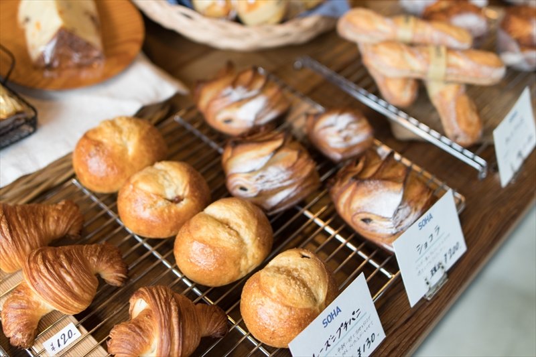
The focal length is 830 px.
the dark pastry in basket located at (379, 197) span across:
8.6 cm.
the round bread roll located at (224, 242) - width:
8.6 cm.
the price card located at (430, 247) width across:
5.2 cm.
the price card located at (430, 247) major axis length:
10.0 cm.
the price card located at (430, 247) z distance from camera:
72.5 cm.
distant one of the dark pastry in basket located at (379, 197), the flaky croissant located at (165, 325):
The dark pastry in basket.
